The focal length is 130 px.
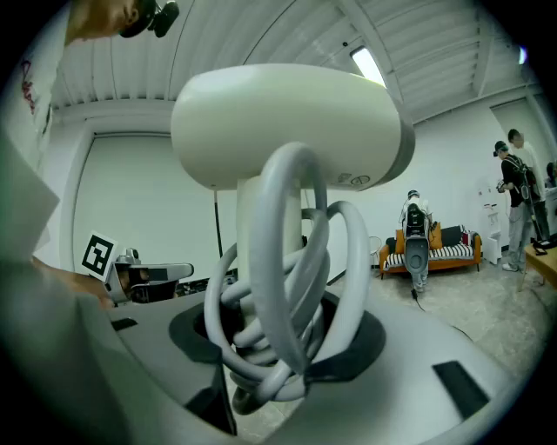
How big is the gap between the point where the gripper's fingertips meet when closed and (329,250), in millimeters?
2598

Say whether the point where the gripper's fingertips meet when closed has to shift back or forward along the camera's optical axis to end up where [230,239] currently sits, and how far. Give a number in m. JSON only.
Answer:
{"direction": "forward", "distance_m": 1.456}

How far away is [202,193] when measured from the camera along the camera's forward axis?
58.63 inches

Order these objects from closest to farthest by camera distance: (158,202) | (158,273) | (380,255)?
(158,273) → (158,202) → (380,255)

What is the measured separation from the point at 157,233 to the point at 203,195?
27.25 inches

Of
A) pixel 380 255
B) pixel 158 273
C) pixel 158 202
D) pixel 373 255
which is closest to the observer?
pixel 158 273

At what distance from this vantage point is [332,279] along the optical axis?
229.2 cm

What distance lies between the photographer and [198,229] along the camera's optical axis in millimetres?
1385

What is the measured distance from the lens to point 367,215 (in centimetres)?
258.7

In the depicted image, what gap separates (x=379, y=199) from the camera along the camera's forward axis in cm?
236.0

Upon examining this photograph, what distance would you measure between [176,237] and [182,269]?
1397 mm

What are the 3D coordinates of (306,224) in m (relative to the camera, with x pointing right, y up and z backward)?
(0.583, -0.136, -2.493)

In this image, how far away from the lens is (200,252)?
134.1 centimetres

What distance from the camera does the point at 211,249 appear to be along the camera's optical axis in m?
1.42

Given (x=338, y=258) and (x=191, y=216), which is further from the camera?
(x=338, y=258)

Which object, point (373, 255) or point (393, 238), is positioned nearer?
point (393, 238)

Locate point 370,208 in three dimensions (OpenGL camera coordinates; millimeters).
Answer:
(2064, 208, -2534)

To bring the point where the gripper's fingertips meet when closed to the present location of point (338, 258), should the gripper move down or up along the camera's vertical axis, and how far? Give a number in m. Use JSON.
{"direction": "down", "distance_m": 0.811}

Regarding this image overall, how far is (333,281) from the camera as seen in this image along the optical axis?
90.92 inches

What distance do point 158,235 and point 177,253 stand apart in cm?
28.8

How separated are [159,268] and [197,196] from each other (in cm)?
153.4

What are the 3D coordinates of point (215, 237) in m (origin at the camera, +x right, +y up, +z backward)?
(-0.727, -0.240, -1.472)

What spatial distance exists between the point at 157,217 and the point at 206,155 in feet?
5.45

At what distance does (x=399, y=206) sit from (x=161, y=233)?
3.81 metres

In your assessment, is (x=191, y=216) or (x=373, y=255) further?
(x=373, y=255)

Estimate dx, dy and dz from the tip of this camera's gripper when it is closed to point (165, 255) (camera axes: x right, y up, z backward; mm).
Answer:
(-1167, -355, -1015)

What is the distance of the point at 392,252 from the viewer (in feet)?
6.62
